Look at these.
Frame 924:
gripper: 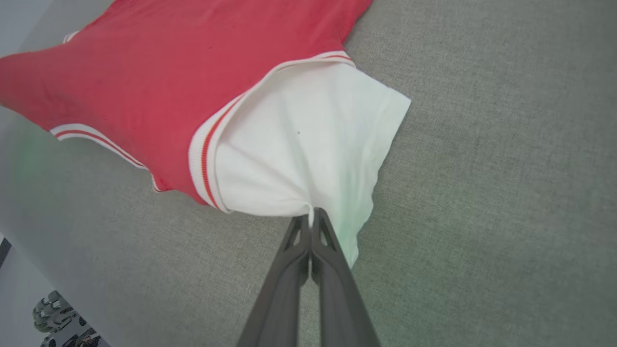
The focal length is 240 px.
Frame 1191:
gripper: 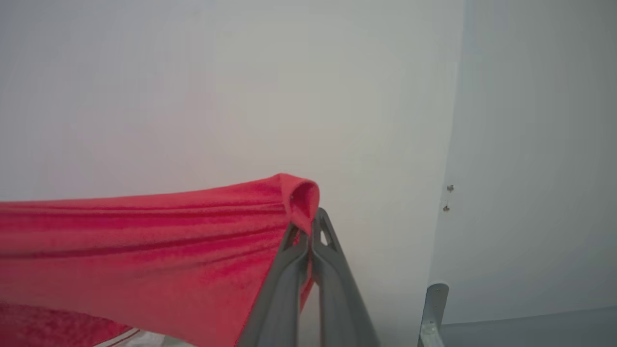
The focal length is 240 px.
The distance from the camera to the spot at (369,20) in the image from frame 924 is 22 cm.
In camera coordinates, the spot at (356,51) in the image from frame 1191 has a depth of 25 cm.
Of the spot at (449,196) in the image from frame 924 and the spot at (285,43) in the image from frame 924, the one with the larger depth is the spot at (285,43) in the image from frame 924.
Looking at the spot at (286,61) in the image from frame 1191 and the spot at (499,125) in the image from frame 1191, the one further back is the spot at (499,125) in the image from frame 1191.
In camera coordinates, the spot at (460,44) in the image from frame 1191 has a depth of 24 cm.
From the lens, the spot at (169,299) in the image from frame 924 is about 19 cm away.
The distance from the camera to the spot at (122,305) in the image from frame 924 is 20 cm.
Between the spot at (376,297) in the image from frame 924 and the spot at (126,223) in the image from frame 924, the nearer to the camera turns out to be the spot at (376,297) in the image from frame 924.
